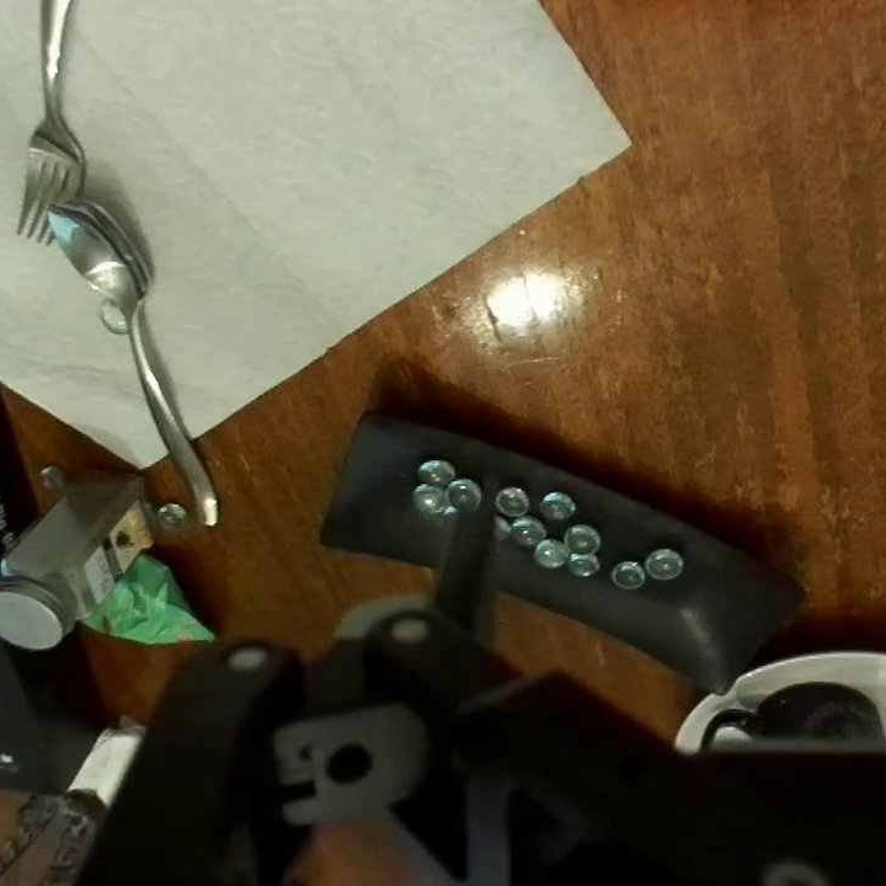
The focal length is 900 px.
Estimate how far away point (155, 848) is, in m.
0.080
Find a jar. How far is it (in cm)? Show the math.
Pixel: (85, 535)
Endpoints: (34, 524), (109, 594)
Span in pixels = √((109 − 34)² + (594 − 524)²) = 103 px
Real span ≈ 5.5 cm
Distance from the camera = focal length × real span ÷ span in pixels = 900 × 5.5 ÷ 103 = 48.1 cm
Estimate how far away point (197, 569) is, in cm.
58.4
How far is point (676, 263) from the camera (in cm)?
42.8
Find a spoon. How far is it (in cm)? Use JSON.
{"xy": [92, 254], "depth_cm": 43.7}
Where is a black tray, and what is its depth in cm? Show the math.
Pixel: (682, 608)
Endpoints: (342, 468), (775, 635)
Span in pixels = √((775 − 342)² + (635 − 468)²) = 464 px
Real span ≈ 26.1 cm
Distance from the camera = focal length × real span ÷ span in pixels = 900 × 26.1 ÷ 464 = 50.6 cm
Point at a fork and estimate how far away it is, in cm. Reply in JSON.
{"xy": [53, 139], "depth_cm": 41.7}
